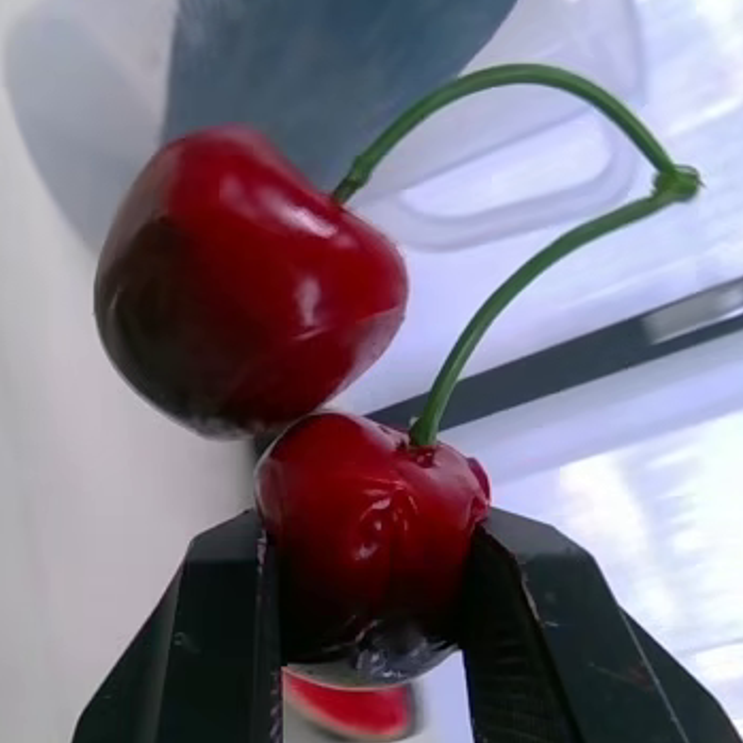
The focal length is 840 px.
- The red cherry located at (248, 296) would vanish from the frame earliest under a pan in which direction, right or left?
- right
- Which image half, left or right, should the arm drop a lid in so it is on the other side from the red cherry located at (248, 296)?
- right
